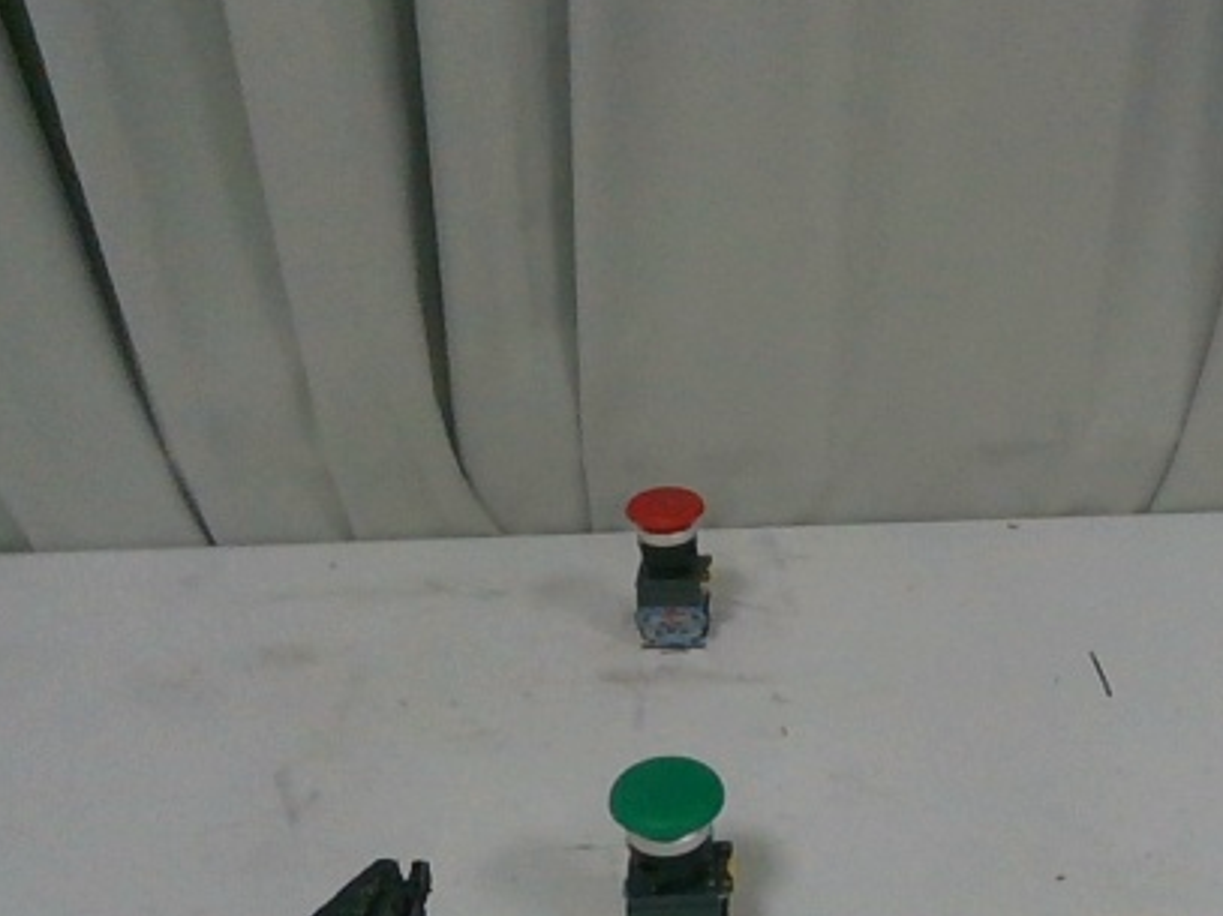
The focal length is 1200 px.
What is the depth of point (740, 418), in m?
0.670
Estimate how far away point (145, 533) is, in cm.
71.2
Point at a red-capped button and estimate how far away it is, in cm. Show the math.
Pixel: (659, 509)
Edge pixels: (626, 510), (701, 510)
Span in the image = 701 − 626 = 75 px
True span ≈ 3.7 cm
Depth = focal length × true span ÷ span in the image = 1200 × 3.7 ÷ 75 = 59.2 cm
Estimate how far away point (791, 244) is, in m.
0.606
